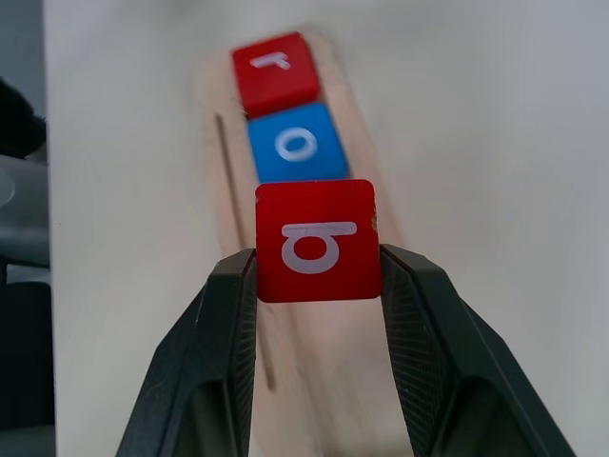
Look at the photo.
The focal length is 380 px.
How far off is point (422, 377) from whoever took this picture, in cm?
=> Approximately 6.9 cm.
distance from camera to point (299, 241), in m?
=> Somewhere near 0.099 m.
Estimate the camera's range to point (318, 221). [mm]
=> It's roughly 100 mm from the lens.
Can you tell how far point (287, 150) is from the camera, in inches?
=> Somewhere near 5.6 in.
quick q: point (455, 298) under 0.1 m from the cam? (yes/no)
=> Yes
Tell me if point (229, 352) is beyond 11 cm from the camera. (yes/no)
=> No
